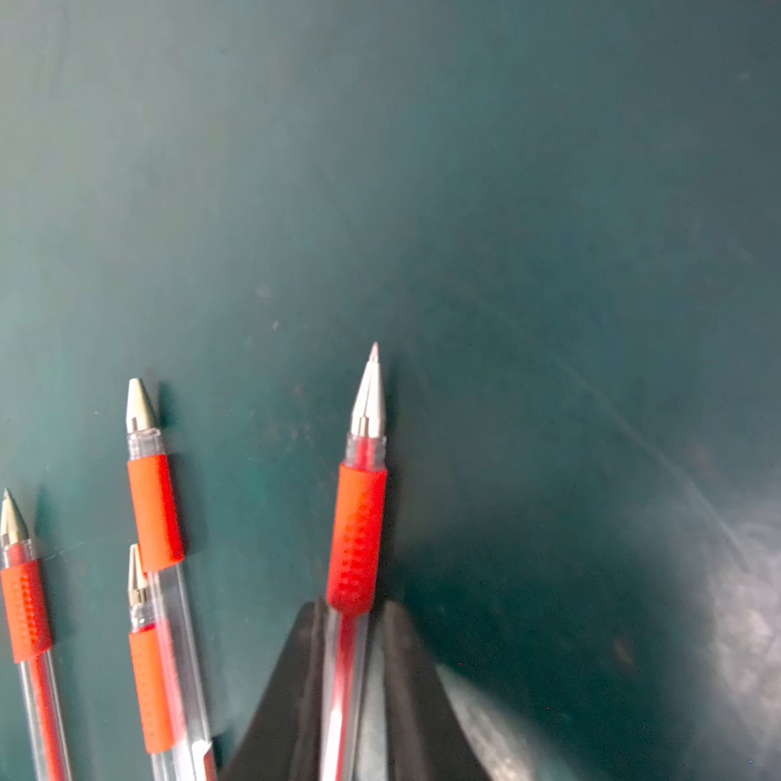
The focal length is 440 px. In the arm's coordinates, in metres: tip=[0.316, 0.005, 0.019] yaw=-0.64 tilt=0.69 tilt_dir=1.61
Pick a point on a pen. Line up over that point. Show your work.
Pen: pixel (358, 534)
Spot straight below the gripper: (363, 615)
Gap right in the image ≈ 0.001 m
Gap up in the image ≈ 0.020 m
Image right, in the arm's axes = (cos(yaw), sin(yaw)) = (cos(-0.64), sin(-0.64)) = (0.802, -0.597)
Image up, in the arm's axes = (-sin(yaw), cos(yaw)) = (0.597, 0.802)
Move = gap right * image right + gap up * image up = 0.001 * (0.802, -0.597) + 0.020 * (0.597, 0.802) = (0.013, 0.015) m
Goal = tip + move = (0.316, 0.005) + (0.013, 0.015) = (0.329, 0.020) m
Distance to move = sqrt(0.013^2 + 0.015^2) = 0.01985 m
Lined up before moving (within 0.02 m)? 0.01985 < 0.02, so yes
